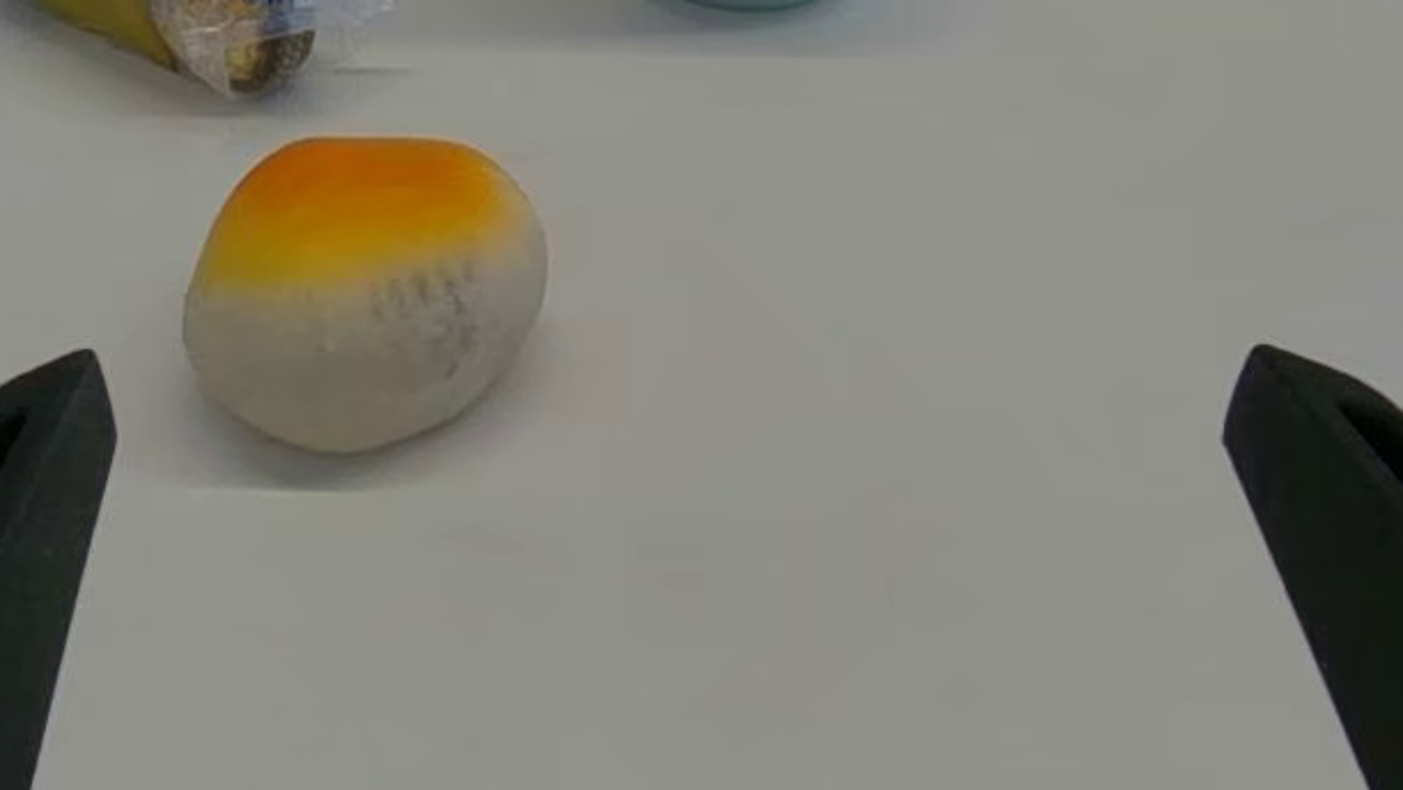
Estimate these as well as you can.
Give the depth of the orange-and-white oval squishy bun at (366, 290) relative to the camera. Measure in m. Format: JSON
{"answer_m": 0.240}
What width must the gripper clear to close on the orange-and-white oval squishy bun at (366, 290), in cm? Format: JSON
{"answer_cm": 6.0}
